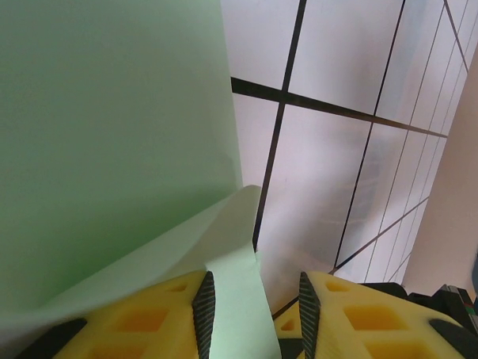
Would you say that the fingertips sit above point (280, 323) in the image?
Yes.
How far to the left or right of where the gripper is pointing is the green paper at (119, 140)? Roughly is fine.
Centering the tool tip on the green paper at (119, 140) calls for a sideways translation of 3 cm left.
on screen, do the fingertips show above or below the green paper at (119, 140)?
In the image, the fingertips are below the green paper at (119, 140).
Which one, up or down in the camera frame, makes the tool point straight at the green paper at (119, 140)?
Judging by the wrist camera, the tool tip reaches alignment with the green paper at (119, 140) by moving up.
